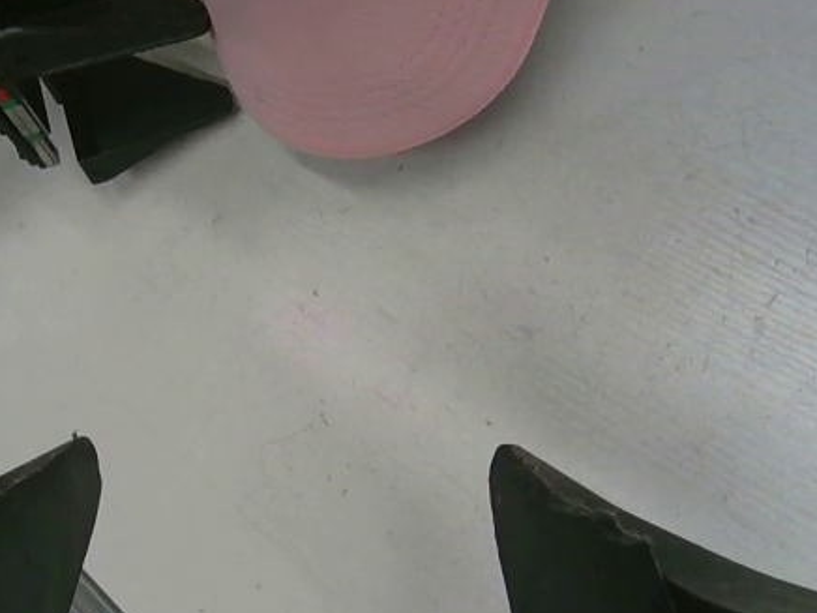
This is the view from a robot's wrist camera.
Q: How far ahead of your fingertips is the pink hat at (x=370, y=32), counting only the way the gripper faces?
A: 6.0 inches.
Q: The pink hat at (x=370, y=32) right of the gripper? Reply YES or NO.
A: YES.
